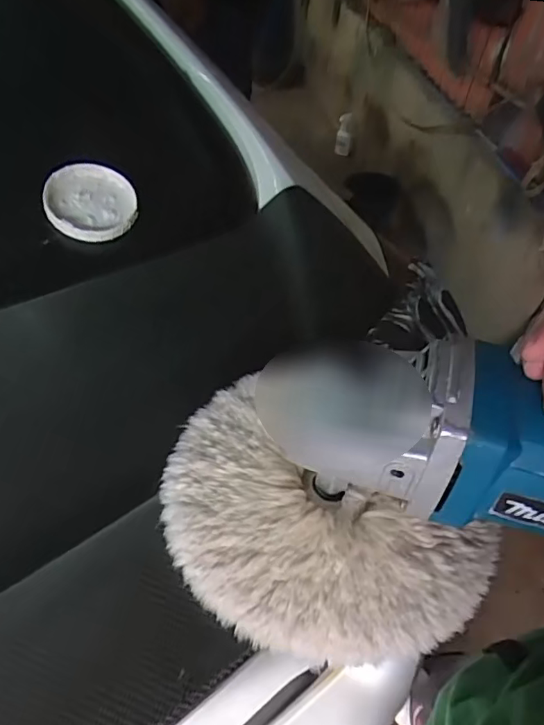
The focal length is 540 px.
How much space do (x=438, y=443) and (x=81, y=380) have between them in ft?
1.585

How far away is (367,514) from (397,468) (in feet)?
0.283

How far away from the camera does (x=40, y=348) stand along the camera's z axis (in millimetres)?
610

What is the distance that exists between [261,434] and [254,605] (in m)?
0.117

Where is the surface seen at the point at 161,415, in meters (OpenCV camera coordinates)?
(-0.136, 0.065, 0.656)

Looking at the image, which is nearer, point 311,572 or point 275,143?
point 311,572

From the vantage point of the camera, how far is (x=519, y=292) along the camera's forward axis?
5.295 ft

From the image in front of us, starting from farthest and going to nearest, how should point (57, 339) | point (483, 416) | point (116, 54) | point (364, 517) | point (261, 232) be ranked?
1. point (116, 54)
2. point (261, 232)
3. point (57, 339)
4. point (364, 517)
5. point (483, 416)

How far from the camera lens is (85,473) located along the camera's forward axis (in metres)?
0.691

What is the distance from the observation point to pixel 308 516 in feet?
1.131

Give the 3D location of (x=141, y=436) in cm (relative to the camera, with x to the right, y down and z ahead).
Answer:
(-16.4, 9.3, 67.3)

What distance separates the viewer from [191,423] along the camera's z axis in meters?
0.407

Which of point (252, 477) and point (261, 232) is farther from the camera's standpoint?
point (261, 232)

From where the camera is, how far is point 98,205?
58.8 centimetres

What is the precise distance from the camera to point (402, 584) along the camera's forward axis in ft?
1.064

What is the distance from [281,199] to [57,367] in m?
0.330

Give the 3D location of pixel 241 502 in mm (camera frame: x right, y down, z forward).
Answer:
(-20, 92, 353)

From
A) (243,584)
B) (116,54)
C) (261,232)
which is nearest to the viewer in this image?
(243,584)

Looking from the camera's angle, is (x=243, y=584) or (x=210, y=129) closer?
(x=243, y=584)

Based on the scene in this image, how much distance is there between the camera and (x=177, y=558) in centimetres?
33.6

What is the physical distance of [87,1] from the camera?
818mm

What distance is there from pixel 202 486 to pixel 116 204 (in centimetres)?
36.9

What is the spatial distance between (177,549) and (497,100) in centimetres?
220.5
